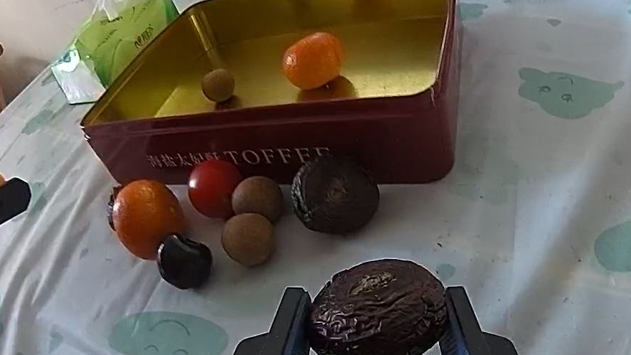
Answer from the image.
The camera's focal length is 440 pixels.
Input: If the small brown fruit at (247, 236) and the dark wrinkled fruit at (378, 313) traded places in a tray, with the dark wrinkled fruit at (378, 313) moving to where the small brown fruit at (247, 236) is, which way in the image would the dark wrinkled fruit at (378, 313) move, right or left?
Output: left
Input: Which side of the small brown fruit at (247, 236) would I tap, left or right as seen in the image, to move it farther from the dark wrinkled fruit at (378, 313)?
Output: right
Input: If the camera focused exactly on the small dark round fruit at (334, 193), would the dark wrinkled fruit at (378, 313) be blurred because it lies behind the focus or in front of the focus?
Output: in front of the focus
